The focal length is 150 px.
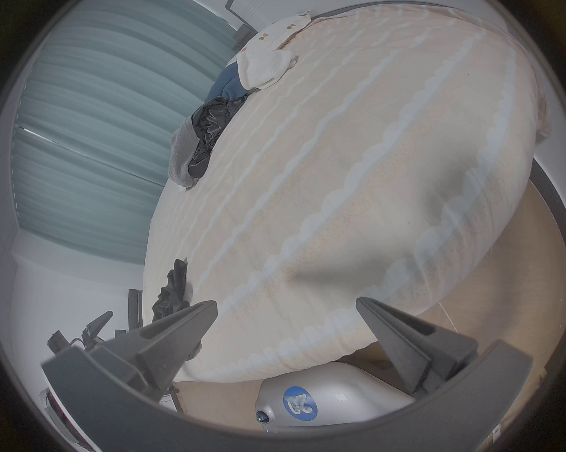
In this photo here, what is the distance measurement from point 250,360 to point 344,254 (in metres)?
0.162

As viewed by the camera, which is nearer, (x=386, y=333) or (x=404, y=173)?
(x=386, y=333)

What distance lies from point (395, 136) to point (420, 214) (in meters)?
0.071

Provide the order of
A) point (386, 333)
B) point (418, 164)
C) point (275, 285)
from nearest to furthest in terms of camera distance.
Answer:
point (386, 333) < point (418, 164) < point (275, 285)

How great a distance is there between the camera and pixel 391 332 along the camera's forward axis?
0.051m

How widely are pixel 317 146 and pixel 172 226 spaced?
1.851 feet

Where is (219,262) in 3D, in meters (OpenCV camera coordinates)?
(-0.096, 0.054, 0.218)

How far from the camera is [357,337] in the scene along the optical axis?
0.310 ft

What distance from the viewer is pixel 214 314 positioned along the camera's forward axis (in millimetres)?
85

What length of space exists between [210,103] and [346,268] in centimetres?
52.2

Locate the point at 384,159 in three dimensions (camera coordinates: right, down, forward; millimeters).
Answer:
(83, -55, 104)

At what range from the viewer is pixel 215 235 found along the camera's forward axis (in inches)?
9.66

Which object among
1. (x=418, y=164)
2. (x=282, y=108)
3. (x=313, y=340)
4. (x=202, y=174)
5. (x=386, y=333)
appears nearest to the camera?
(x=386, y=333)

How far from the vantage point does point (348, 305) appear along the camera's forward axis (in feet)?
0.328

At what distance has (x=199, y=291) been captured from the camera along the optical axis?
0.799 ft

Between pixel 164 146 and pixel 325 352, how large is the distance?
1.820m

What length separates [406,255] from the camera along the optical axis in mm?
83

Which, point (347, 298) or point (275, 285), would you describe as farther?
point (275, 285)

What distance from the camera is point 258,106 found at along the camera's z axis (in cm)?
28.9

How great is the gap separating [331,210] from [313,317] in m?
0.091

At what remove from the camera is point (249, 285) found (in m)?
0.165

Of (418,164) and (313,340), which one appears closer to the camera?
(418,164)

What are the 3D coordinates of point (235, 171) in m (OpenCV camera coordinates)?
(-0.084, -0.099, 0.258)
